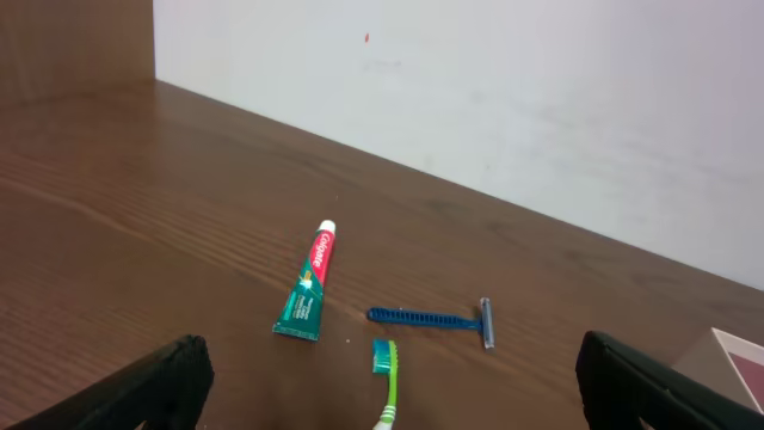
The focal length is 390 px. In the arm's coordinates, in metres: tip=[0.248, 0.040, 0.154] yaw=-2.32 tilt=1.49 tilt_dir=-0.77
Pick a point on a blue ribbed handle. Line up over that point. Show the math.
Blue ribbed handle: pixel (380, 314)
Where the gripper would land: below the picture
Offset right in the picture: about 0.042 m
Offset up in the picture: about 0.176 m
Picture right, in the arm's axes = (cos(yaw), sin(yaw)) = (cos(-2.32), sin(-2.32)) = (-0.681, -0.732)
Picture up, in the arm's axes = (-sin(yaw), cos(yaw)) = (0.732, -0.681)
Move = offset right * picture right + offset up * picture up = 0.042 * (-0.681, -0.732) + 0.176 * (0.732, -0.681) = (0.100, -0.151) m
Goal = tip + move = (0.248, 0.040) + (0.100, -0.151) = (0.348, -0.111) m
Length of the move = sqrt(0.100^2 + (-0.151)^2) = 0.181 m
Lined up to begin with (within 0.02 m)? 0.181 >= 0.02, so no
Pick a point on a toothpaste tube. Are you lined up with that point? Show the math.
Toothpaste tube: pixel (299, 323)
Where the gripper would land: below the picture
Offset right in the picture: about -0.023 m
Offset up in the picture: about 0.147 m
Picture right, in the arm's axes = (cos(yaw), sin(yaw)) = (cos(-2.32), sin(-2.32)) = (-0.681, -0.732)
Picture up, in the arm's axes = (-sin(yaw), cos(yaw)) = (0.732, -0.681)
Move = offset right * picture right + offset up * picture up = -0.023 * (-0.681, -0.732) + 0.147 * (0.732, -0.681) = (0.123, -0.083) m
Goal = tip + move = (0.248, 0.040) + (0.123, -0.083) = (0.371, -0.043) m
Length of the move = sqrt(0.123^2 + (-0.083)^2) = 0.148 m
Lined up (within 0.02 m)? 0.148 >= 0.02, so no
